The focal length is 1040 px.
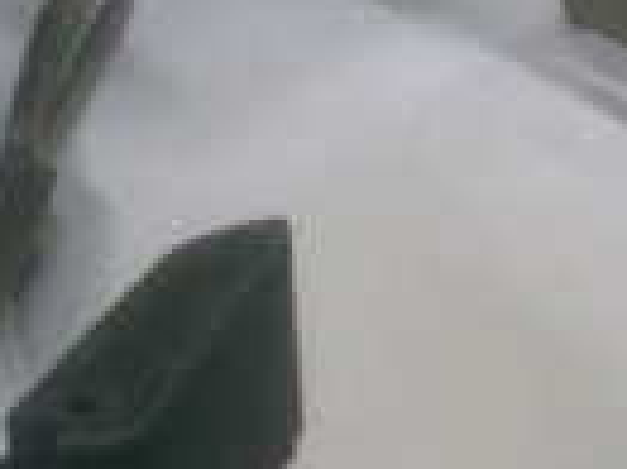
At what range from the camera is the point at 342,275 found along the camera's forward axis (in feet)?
0.89

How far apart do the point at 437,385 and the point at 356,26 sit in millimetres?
160

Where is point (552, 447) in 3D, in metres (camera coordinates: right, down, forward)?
(0.050, 0.045, 0.214)

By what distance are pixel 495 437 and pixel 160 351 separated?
0.507 feet

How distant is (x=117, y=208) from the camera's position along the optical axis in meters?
0.32

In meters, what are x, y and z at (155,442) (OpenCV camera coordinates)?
(-0.010, 0.013, 0.071)

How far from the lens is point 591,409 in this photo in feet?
0.71

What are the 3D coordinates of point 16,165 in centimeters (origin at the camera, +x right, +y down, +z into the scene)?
(-8.6, -2.1, 33.6)

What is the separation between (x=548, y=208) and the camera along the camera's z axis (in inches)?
10.51

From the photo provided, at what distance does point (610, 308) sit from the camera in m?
0.24

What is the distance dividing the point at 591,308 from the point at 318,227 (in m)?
0.08

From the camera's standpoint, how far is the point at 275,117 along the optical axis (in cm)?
33.0

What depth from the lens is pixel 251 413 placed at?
0.294ft

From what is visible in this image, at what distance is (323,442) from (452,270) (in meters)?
0.06

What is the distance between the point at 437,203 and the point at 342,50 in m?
0.09

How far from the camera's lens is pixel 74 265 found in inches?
12.03

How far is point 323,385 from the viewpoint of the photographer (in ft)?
0.81
